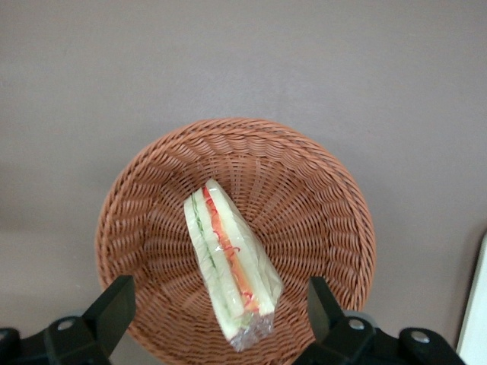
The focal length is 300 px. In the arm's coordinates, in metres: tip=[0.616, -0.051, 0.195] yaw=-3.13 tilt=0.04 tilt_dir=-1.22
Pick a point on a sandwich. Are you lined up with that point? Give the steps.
Sandwich: at (227, 267)
Spot straight below the gripper: (233, 226)
Offset right in the image ≈ -0.004 m
Offset up in the image ≈ -0.032 m
Image right, in the arm's axes = (cos(yaw), sin(yaw)) = (cos(-3.13), sin(-3.13)) = (-1.000, -0.012)
Image up, in the arm's axes = (-sin(yaw), cos(yaw)) = (0.012, -1.000)
Move = offset right × image right + offset up × image up = -0.004 × (-1.000, -0.012) + (-0.032) × (0.012, -1.000) = (0.004, 0.032) m
Target = tip + move = (0.616, -0.051) + (0.004, 0.032) = (0.620, -0.019) m
Distance to move = √(0.004² + 0.032²) = 0.032 m
Lined up (within 0.02 m)? 0.032 ≥ 0.02, so no
